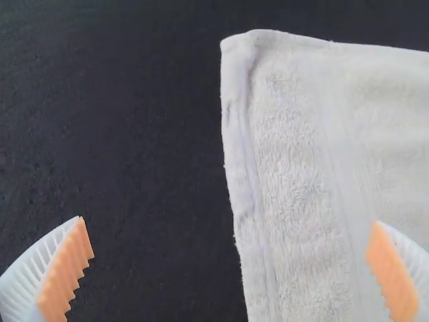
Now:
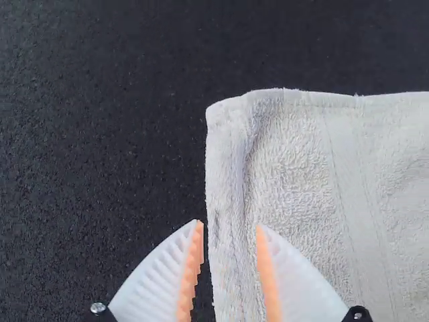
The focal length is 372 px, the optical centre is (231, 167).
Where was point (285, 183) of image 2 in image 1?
[275, 89]
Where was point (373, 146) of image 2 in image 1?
[345, 73]
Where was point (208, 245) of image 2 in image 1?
[221, 125]
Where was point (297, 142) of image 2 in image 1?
[285, 65]
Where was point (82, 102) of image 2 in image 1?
[135, 33]
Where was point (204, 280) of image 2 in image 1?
[217, 148]
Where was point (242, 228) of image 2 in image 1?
[246, 115]
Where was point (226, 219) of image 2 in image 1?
[235, 108]
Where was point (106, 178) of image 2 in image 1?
[152, 81]
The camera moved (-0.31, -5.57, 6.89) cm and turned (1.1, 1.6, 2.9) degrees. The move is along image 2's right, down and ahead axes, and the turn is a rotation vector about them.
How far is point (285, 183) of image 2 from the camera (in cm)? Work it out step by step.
Same point in image 1: (275, 89)
Lens distortion: small
With the camera's turn undone = (275, 89) rotated by (-1.1, -1.6, -2.9) degrees = (261, 95)
Parallax in y = 95 − 183 = -88 px
Pixels from centre = 95 − 167 = -72 px
Depth = (focal length × move down − pixels from centre × move ahead) / parallax = (372 × (-5.57) − (-72) × 6.89) / (-88) = (-2072.04 − (-496.08)) / (-88) = -1575.96 / (-88) = 17.9 cm
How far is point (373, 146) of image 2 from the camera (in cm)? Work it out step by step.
Same point in image 1: (345, 73)
Lens distortion: too large to triangulate
Depth ≈ 18.2 cm
